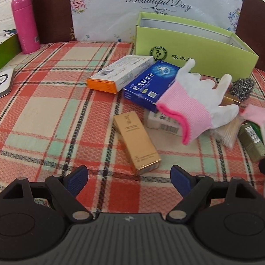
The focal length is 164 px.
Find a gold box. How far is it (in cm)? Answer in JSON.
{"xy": [136, 143], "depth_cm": 18.6}
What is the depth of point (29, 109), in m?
0.239
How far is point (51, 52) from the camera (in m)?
0.373
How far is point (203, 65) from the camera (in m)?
0.305
